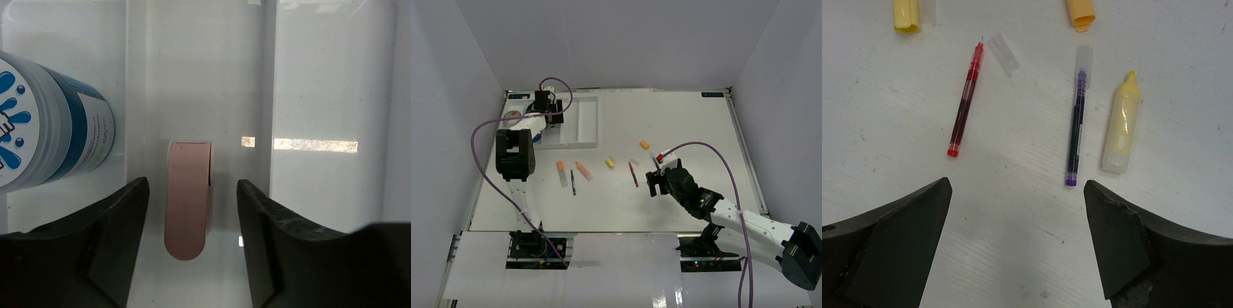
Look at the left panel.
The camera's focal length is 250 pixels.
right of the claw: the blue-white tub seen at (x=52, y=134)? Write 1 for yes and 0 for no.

0

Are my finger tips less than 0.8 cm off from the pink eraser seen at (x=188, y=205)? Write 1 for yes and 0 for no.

0

